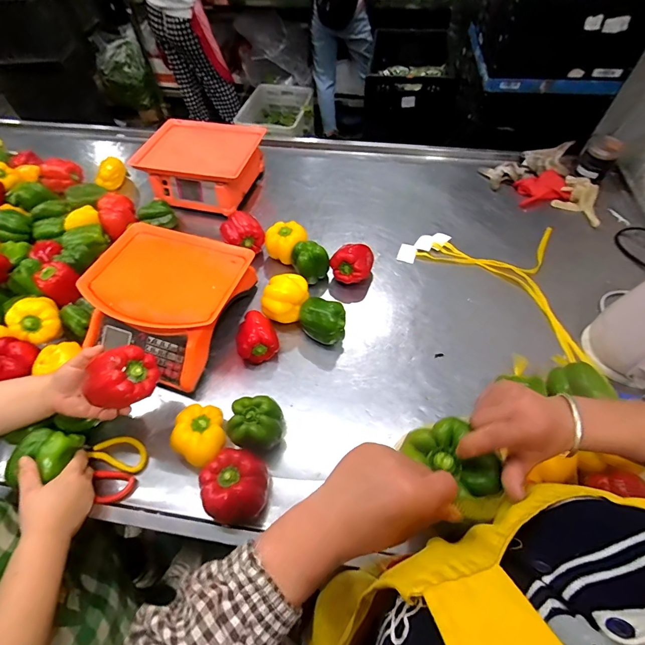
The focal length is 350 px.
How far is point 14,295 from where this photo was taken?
760mm

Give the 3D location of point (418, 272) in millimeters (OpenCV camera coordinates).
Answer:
(224, -118, 813)

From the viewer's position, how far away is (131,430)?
62.1 centimetres

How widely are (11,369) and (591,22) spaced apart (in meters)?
1.586

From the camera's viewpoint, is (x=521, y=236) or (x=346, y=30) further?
(x=346, y=30)

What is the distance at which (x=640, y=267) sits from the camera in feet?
2.533

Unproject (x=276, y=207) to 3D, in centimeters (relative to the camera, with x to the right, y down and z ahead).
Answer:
(-13.2, -32.7, 98.6)

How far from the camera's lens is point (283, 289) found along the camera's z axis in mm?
672

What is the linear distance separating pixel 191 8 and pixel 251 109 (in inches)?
23.21

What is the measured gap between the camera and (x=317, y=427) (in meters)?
0.624

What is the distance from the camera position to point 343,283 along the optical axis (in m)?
0.771

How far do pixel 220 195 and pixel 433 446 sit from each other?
788mm

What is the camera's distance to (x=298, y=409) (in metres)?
0.641

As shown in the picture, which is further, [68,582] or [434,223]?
[434,223]

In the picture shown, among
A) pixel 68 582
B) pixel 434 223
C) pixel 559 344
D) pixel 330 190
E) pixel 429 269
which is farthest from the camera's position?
pixel 330 190

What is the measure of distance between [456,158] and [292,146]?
50.1cm

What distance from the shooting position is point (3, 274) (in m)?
0.698

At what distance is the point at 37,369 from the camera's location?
614 millimetres

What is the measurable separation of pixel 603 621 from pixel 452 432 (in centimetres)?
17.9

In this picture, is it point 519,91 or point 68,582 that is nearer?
point 68,582

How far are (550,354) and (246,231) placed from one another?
671 millimetres

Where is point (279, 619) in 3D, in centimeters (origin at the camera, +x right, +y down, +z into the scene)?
(-2.9, 20.0, 23.4)

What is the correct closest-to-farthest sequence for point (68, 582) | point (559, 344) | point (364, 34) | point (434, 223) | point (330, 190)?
point (68, 582) < point (559, 344) < point (434, 223) < point (330, 190) < point (364, 34)
